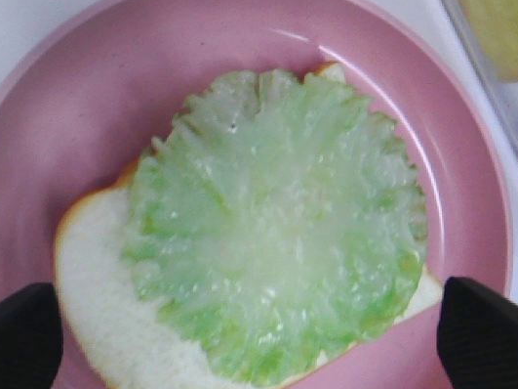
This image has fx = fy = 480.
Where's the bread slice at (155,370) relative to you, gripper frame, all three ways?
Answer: Left 3.3 centimetres, down 4.9 centimetres and forward 3.6 centimetres.
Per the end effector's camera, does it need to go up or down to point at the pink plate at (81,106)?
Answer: Up.
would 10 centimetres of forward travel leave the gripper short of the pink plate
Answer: No.
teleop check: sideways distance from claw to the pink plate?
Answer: Left 6.0 centimetres.
